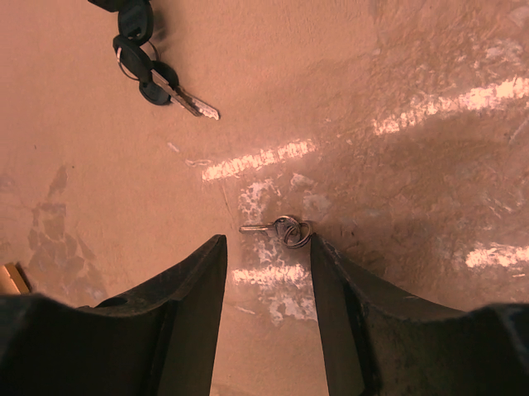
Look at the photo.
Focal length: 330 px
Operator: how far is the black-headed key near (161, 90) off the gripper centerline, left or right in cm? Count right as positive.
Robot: -5.7
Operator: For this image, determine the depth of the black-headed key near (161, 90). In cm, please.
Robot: 17.3
